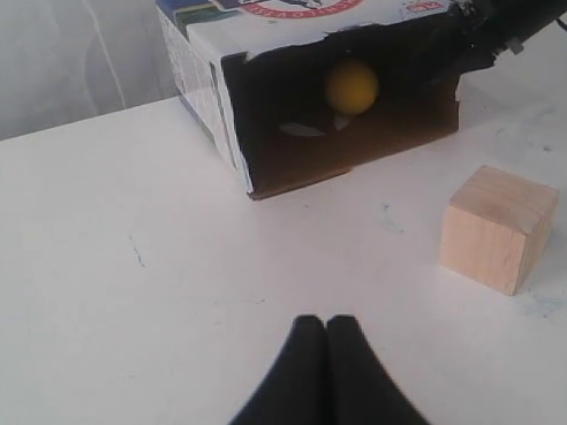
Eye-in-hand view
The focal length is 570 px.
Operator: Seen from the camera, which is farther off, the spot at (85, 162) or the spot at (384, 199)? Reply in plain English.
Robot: My answer is the spot at (85, 162).
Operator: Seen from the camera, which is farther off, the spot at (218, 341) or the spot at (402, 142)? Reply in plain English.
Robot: My answer is the spot at (402, 142).
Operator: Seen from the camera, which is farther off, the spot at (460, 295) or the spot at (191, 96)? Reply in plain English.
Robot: My answer is the spot at (191, 96).
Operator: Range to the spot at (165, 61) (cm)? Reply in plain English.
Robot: Estimated at 72.9 cm.
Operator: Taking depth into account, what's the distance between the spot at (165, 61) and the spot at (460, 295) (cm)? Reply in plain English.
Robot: Roughly 49.4 cm.
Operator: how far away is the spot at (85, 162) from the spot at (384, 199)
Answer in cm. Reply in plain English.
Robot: Roughly 31.2 cm in a straight line.
